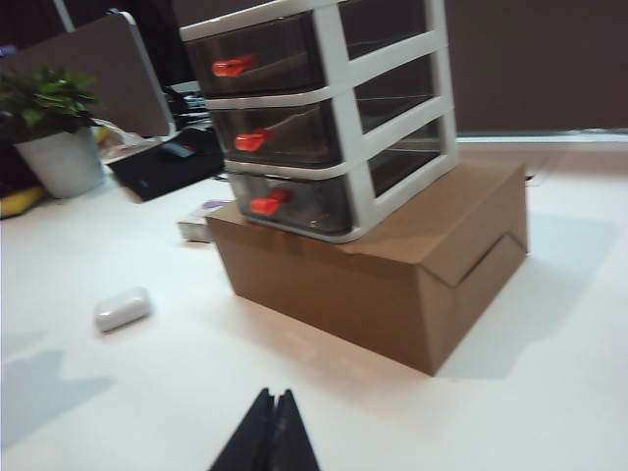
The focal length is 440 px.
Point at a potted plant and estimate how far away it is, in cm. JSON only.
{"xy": [46, 122], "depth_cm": 87.5}
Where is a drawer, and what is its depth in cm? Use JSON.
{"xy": [312, 205], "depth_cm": 32.2}
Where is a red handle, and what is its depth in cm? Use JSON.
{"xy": [230, 68], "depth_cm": 30.6}
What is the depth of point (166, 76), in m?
1.387
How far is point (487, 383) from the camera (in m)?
0.295
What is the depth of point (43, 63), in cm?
148.3
